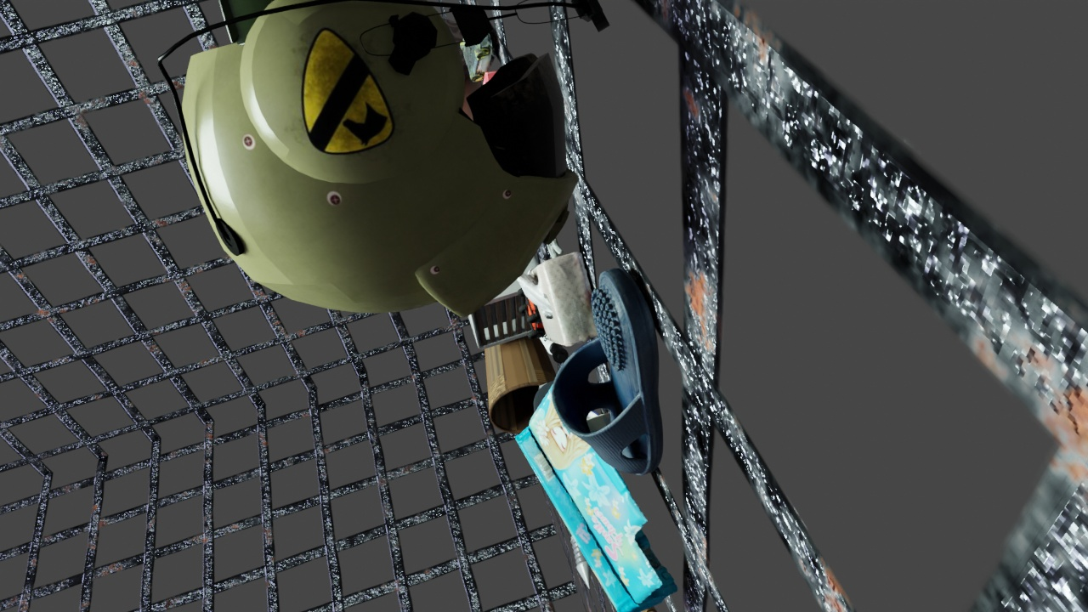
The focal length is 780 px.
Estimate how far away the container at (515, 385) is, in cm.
135.9
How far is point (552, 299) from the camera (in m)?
0.835
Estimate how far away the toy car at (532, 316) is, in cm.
107.8
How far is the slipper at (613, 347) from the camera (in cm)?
68.1
